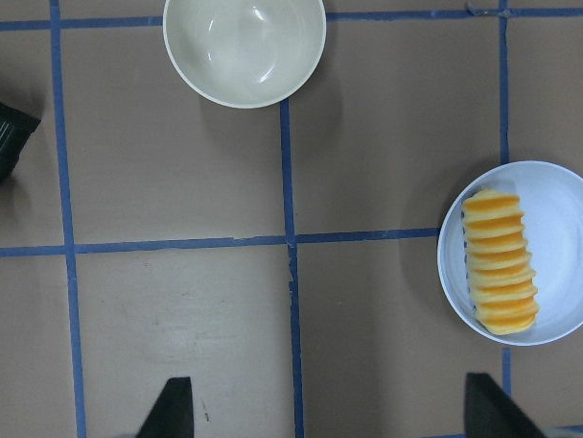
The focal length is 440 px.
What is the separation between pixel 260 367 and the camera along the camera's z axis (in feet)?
1.622

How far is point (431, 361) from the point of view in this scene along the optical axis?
503 mm

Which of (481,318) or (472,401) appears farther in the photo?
(481,318)

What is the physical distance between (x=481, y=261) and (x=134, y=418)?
0.413 m

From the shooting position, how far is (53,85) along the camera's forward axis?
47.3 cm

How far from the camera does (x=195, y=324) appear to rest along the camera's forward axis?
48.9 centimetres

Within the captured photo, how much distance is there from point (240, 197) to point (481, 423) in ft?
1.255

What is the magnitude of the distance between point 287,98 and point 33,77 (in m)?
0.270

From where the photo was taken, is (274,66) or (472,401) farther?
(274,66)

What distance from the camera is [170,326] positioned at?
0.488 m

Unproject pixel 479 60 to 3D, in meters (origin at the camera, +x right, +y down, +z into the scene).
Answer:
(0.208, -0.175, 0.494)

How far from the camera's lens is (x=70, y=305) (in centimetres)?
48.2

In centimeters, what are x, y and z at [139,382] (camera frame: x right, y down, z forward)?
(-16.8, 18.1, 48.9)

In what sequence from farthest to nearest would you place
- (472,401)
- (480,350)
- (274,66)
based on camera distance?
(480,350)
(274,66)
(472,401)

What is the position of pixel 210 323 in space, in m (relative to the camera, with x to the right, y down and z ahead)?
(-0.090, 0.115, 0.490)

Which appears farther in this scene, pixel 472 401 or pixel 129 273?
pixel 129 273

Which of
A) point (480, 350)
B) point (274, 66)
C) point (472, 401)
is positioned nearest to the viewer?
point (472, 401)

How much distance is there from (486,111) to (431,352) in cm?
27.6

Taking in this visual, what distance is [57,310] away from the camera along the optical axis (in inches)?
18.97

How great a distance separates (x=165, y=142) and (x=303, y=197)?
0.161 meters

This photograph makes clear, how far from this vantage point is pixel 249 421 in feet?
1.627

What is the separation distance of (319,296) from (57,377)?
302 millimetres

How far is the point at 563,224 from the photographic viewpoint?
502mm
